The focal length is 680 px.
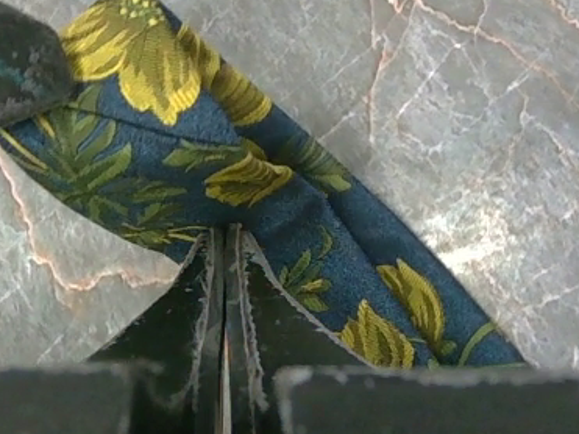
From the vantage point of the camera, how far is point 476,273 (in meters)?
0.155

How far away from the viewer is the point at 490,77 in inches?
6.30

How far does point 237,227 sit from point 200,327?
47 millimetres

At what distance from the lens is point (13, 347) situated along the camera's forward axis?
198mm

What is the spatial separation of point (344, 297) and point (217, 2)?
95 millimetres

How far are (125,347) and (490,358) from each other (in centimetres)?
9.0

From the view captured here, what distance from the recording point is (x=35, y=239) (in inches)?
7.93

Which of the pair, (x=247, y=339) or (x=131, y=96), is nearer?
(x=247, y=339)

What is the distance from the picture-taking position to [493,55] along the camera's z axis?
160mm

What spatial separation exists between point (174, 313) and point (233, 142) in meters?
0.033

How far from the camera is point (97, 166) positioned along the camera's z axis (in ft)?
0.366

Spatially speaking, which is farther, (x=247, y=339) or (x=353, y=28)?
(x=353, y=28)

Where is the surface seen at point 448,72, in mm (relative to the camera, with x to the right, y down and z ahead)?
(38, -35, 164)

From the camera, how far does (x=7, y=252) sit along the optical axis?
0.672 feet

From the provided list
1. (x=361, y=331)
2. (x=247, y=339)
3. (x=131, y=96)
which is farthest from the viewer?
(x=361, y=331)

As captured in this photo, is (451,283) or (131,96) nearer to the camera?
(131,96)

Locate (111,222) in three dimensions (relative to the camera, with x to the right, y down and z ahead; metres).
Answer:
(-0.033, 0.001, 0.122)

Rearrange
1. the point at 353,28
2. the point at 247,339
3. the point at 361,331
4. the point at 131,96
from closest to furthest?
the point at 247,339, the point at 131,96, the point at 361,331, the point at 353,28

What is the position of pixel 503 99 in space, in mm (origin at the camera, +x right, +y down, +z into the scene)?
(49, -27, 158)

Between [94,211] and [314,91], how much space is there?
0.254 ft

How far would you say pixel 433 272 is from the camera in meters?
0.154

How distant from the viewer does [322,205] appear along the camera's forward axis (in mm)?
152

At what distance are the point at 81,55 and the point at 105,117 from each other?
1.1 centimetres
